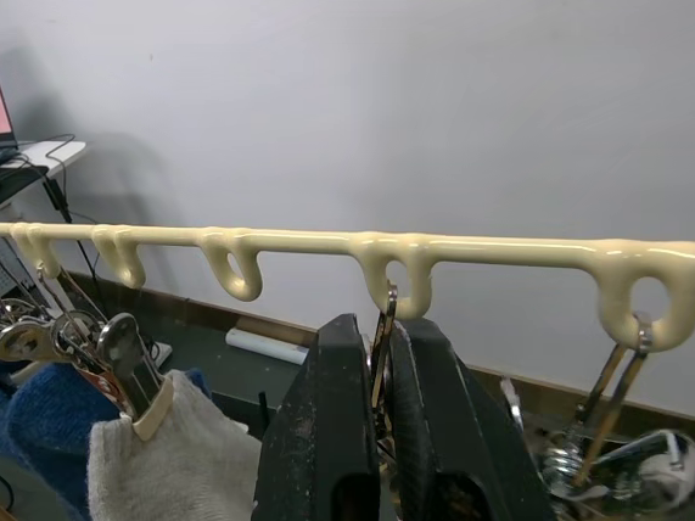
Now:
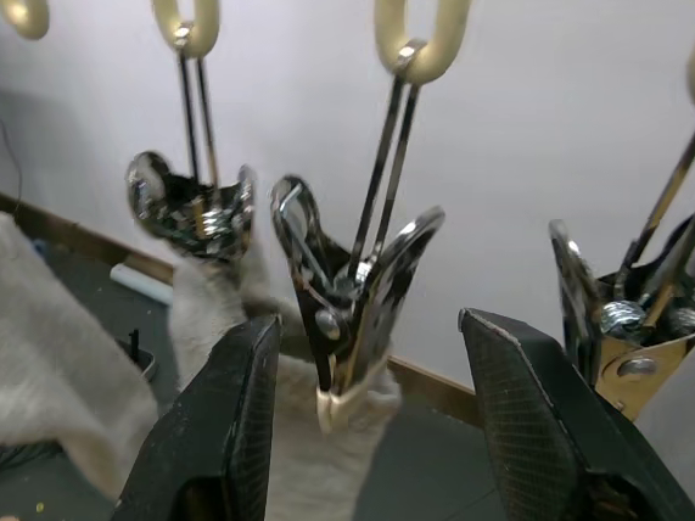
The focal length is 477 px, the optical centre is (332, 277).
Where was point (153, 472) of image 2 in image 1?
on the gripper
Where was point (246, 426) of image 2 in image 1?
on the gripper
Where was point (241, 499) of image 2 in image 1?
on the gripper
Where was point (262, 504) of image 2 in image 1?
on the gripper
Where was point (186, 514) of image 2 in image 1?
on the gripper
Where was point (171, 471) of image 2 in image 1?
on the gripper
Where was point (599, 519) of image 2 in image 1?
on the gripper
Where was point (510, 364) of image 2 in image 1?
on the gripper
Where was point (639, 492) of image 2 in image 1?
on the gripper
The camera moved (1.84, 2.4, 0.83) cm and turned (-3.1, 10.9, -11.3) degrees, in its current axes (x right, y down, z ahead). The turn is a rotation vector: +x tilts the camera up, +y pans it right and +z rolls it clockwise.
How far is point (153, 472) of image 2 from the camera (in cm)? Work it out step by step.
Match in image 1: it moves with the camera, so can't triangulate
Depth ≈ 6.1 cm
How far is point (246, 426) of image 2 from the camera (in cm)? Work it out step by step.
Match in image 1: it moves with the camera, so can't triangulate
Depth ≈ 6.8 cm
